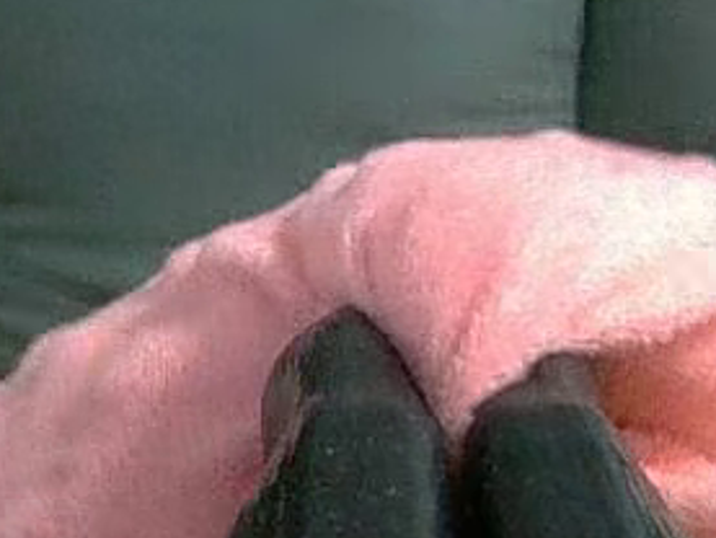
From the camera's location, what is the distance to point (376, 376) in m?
0.08

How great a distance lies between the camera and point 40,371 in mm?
139

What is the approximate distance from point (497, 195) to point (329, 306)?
0.77 inches

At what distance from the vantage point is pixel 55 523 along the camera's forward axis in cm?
11.9

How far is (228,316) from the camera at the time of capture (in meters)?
0.12

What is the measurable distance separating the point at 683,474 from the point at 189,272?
0.208 feet

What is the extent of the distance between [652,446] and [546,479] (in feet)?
0.11

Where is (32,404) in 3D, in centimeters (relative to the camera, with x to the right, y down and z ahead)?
(-4.2, 1.8, 13.5)

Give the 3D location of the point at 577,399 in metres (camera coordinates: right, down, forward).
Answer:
(0.017, 0.010, 0.080)

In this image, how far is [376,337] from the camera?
91 millimetres

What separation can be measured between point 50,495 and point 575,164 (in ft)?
0.23

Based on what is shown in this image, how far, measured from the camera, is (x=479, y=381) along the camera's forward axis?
0.08m

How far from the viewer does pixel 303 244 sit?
113 millimetres

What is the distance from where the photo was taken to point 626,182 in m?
0.10

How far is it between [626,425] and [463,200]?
0.03 meters

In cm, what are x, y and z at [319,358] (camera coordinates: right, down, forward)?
(-0.3, 0.7, 8.6)

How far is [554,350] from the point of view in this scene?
8.9cm
